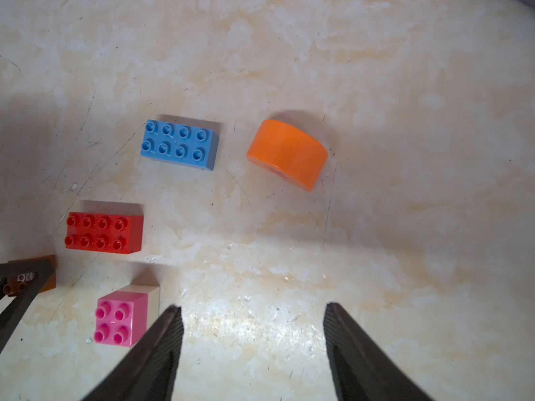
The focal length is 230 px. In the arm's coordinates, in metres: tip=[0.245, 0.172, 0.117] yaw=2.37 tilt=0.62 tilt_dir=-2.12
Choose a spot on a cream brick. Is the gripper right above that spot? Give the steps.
Cream brick: pixel (153, 303)
Going straight down, the gripper lands at: (270, 274)
Error right in the image: about -0.104 m
Error up in the image: about -0.026 m
Image right, in the arm's axes = (cos(yaw), sin(yaw)) = (cos(2.37), sin(2.37)) = (-0.717, 0.697)
Image up, in the arm's axes = (-sin(yaw), cos(yaw)) = (-0.697, -0.717)
Move = error right * image right + error up * image up = -0.104 * (-0.717, 0.697) + (-0.026) * (-0.697, -0.717) = (0.093, -0.054) m
Goal = tip + move = (0.245, 0.172) + (0.093, -0.054) = (0.338, 0.118) m
Length of the move = sqrt(0.093^2 + (-0.054)^2) = 0.108 m
Lined up (within 0.02 m)? 0.108 >= 0.02, so no
